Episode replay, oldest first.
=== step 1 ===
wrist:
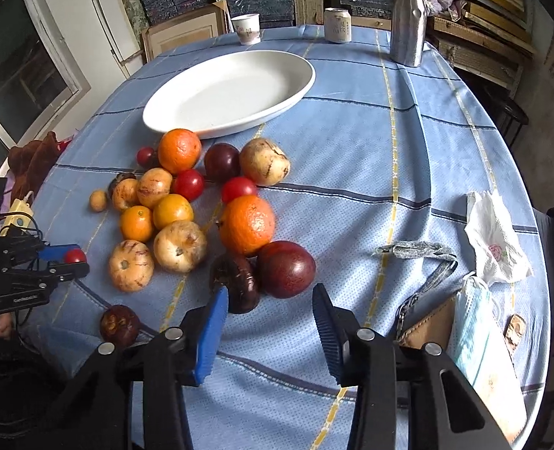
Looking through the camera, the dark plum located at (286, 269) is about 5.7 inches away.
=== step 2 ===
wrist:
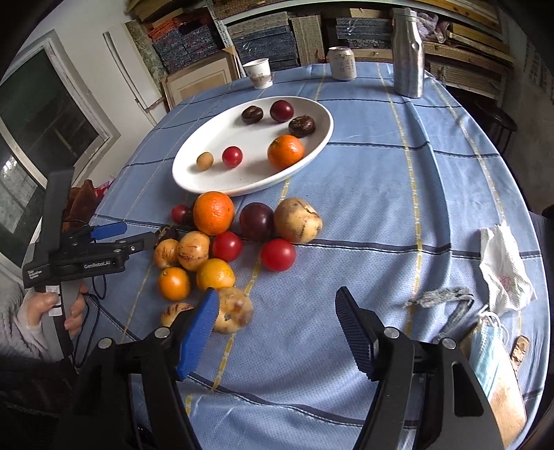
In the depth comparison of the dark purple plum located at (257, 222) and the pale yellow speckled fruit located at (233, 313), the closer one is the pale yellow speckled fruit.
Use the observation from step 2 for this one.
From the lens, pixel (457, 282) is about 5.8 inches away.
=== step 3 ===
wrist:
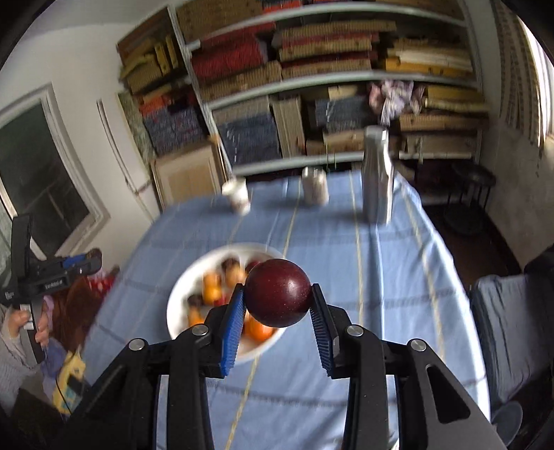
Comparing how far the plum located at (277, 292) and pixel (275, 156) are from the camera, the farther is pixel (275, 156).
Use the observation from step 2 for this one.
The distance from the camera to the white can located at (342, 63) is 14.4 inches.
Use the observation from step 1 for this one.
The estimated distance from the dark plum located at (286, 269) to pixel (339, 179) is 4.5 inches.
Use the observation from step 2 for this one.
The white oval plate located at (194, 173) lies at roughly 12.3 inches from the camera.
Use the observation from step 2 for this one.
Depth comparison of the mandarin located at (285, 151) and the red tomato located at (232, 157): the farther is the red tomato.
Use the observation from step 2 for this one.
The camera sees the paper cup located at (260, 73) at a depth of 17.6 inches.
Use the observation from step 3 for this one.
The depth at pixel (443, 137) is 38.3 inches.
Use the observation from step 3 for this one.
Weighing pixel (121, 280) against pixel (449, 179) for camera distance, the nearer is pixel (121, 280).
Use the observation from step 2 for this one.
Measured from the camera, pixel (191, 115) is 20.5 inches away.
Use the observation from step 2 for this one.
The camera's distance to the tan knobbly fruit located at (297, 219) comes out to 7.3 inches.
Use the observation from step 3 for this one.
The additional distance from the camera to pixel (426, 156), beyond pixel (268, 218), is 19.6 inches.
